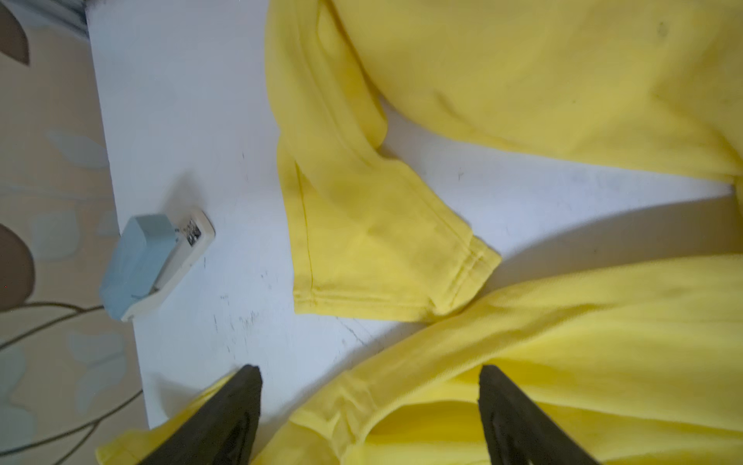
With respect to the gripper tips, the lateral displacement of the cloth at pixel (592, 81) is 13.4 centimeters to the right.
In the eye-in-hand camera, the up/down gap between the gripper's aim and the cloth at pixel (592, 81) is 9.3 centimeters up.
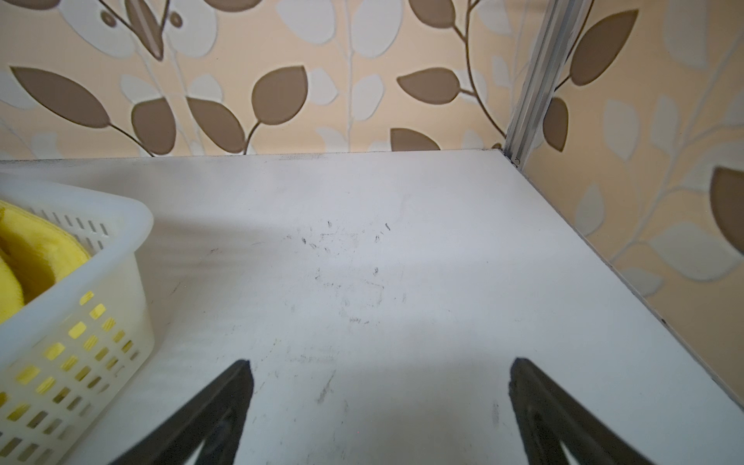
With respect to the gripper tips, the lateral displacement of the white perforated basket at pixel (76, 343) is 16.4 centimeters to the left.
